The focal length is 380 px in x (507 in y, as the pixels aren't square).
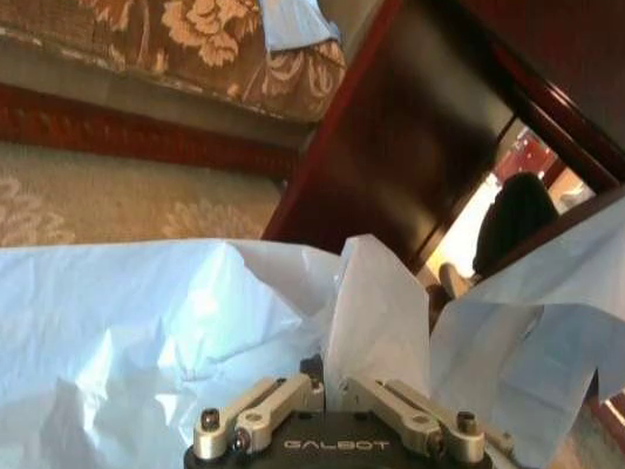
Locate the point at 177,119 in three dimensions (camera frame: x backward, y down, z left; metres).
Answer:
(-0.919, -0.210, 0.327)

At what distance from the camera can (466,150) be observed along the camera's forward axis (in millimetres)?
1215

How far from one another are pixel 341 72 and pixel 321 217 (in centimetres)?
46.2

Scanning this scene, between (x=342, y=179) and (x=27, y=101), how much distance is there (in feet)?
1.97

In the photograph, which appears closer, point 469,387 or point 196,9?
point 469,387

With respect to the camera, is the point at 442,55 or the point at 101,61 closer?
the point at 101,61

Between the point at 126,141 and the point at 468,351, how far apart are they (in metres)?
0.76

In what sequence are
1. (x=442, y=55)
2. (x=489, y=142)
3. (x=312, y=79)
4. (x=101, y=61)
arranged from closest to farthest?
(x=101, y=61) → (x=442, y=55) → (x=312, y=79) → (x=489, y=142)

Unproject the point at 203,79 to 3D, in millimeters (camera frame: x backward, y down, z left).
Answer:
(-797, -245, 229)

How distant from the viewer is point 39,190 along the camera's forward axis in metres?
0.76

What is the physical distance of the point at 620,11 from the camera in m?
0.47

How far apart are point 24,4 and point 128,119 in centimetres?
29.7

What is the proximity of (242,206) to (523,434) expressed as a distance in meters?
0.88

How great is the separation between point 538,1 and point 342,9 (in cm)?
77.0

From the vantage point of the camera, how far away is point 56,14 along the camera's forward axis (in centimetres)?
56.8

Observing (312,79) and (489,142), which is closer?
(312,79)

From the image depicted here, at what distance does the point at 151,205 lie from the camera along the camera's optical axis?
0.95m

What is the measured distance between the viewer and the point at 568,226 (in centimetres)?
45.8

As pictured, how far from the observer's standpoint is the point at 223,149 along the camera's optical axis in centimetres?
105.8

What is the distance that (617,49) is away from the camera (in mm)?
466

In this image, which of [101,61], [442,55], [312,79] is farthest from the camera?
[312,79]

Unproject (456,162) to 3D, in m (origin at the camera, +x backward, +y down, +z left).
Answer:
(-1.219, -0.172, -0.458)

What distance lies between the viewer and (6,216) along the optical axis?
687mm
